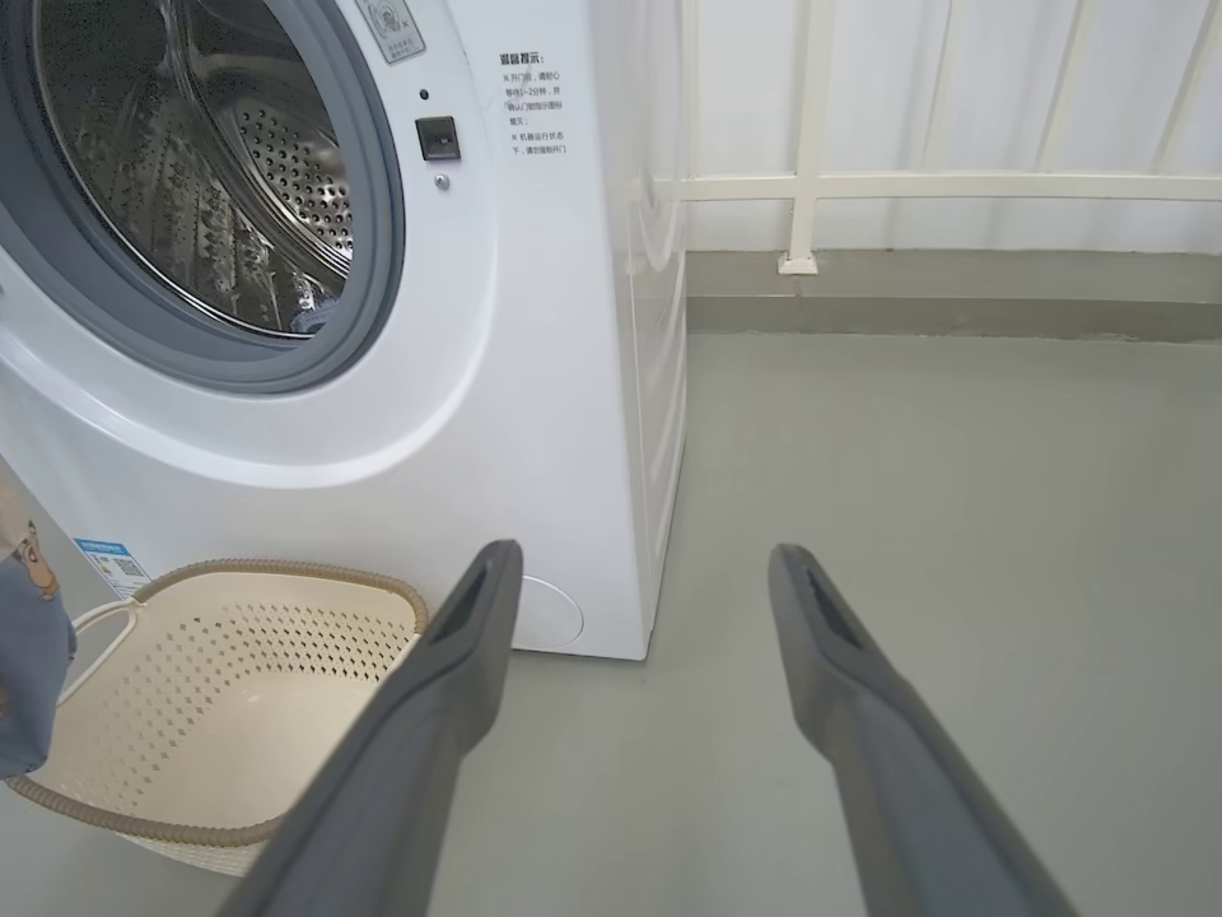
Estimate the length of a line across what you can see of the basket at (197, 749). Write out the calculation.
True span ≈ 22.6 cm
Opposite edges: (155, 850), (275, 562)
Apparent span = √((275 − 155)² + (850 − 562)²) = 312 px
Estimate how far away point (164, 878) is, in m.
0.454
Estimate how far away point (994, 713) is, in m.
0.508
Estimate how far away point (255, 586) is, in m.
0.544
